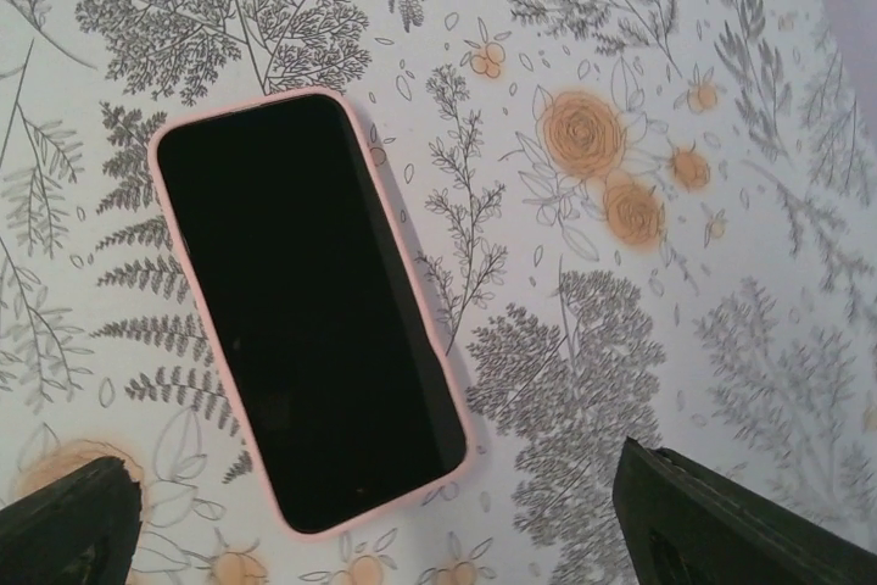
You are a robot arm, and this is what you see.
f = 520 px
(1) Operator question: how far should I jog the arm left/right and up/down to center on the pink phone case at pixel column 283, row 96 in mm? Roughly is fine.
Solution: left by 39 and up by 56
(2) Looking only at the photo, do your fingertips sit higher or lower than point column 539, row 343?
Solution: lower
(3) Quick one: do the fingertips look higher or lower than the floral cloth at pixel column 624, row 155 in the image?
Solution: lower
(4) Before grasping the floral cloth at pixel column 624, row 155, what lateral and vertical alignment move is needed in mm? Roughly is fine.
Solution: right by 103 and up by 30
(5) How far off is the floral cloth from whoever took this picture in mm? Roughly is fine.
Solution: 230
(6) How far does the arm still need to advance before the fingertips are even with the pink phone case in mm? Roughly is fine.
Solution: 128
